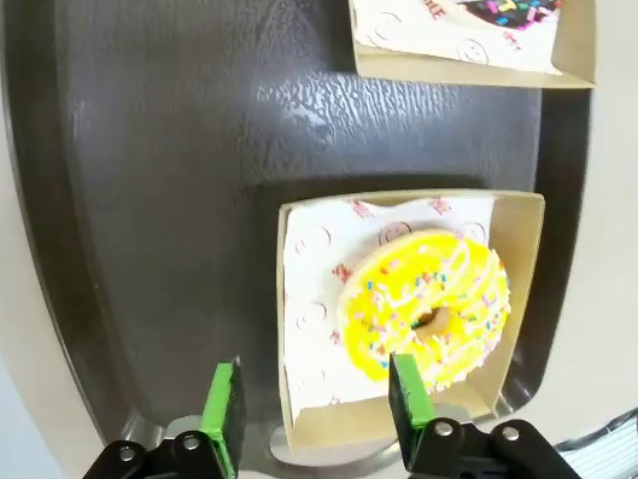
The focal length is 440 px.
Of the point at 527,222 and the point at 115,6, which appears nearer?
the point at 115,6

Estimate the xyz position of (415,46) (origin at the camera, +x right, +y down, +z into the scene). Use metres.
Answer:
(0.044, -0.090, 0.187)

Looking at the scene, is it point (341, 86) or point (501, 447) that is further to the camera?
point (341, 86)

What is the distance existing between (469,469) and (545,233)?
0.633ft

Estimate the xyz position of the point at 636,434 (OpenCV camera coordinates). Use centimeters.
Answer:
(65.8, 40.5, 67.4)

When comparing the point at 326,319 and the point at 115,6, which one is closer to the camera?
the point at 115,6

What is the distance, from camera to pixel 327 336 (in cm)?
23.3

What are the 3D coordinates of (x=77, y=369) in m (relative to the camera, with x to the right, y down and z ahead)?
(-0.139, 0.074, 0.218)

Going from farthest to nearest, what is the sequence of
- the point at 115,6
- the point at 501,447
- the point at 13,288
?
the point at 13,288 > the point at 115,6 > the point at 501,447

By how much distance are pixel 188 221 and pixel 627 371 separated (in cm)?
41.4

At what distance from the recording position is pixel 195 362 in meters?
0.24

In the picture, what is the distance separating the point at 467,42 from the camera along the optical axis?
19.1 centimetres

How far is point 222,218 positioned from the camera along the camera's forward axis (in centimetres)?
21.6

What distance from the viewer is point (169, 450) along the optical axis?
9.8 centimetres

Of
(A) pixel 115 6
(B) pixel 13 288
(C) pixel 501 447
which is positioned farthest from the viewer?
(B) pixel 13 288

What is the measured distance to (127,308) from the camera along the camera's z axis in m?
0.22

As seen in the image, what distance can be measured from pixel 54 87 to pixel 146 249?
9.5 cm

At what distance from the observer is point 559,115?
216 mm

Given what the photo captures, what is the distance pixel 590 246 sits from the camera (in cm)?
27.3

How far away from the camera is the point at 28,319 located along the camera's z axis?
0.21 metres

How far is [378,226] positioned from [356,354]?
6.6 centimetres

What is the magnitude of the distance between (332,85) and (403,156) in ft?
0.17

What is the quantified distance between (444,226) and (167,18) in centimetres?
17.2
